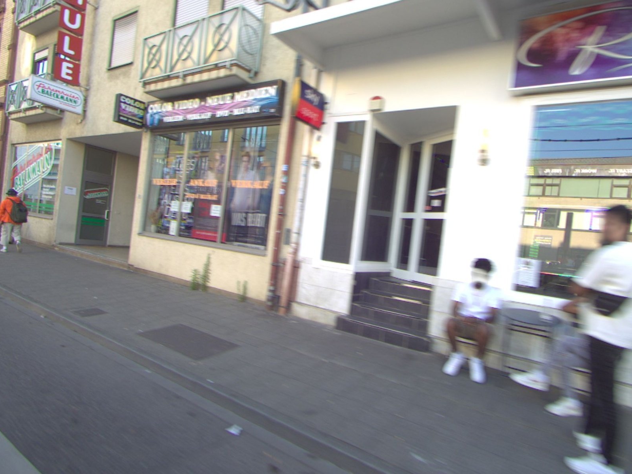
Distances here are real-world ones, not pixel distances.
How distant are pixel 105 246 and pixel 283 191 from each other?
9099 mm

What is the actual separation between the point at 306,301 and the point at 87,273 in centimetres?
559

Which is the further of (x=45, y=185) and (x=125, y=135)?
(x=45, y=185)

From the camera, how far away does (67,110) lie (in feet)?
35.7

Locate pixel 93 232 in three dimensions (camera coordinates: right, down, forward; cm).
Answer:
(-706, -14, 1278)

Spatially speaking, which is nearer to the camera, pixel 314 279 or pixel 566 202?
pixel 314 279

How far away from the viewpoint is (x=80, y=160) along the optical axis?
1227 cm

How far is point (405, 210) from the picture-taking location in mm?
6868

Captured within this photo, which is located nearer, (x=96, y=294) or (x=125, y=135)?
(x=96, y=294)

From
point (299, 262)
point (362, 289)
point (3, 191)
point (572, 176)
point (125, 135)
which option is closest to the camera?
point (362, 289)

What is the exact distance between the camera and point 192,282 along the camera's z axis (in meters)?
8.04

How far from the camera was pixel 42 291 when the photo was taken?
23.3 feet

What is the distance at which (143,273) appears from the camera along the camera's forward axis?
30.0 feet

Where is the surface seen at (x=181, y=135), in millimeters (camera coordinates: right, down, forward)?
(-2999, -2196, 8994)

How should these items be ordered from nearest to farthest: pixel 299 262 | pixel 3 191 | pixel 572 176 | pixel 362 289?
pixel 362 289 < pixel 299 262 < pixel 572 176 < pixel 3 191

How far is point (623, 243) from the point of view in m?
2.58

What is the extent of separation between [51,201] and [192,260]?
8.30 metres

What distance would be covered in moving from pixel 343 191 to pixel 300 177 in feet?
2.99

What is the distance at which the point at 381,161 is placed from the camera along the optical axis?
6.16m

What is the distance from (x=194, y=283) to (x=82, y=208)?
6853 millimetres

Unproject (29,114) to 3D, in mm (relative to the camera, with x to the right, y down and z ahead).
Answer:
(-8720, -3580, 12433)

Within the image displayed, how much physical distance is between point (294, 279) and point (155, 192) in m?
4.98

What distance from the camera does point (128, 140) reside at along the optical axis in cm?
1090
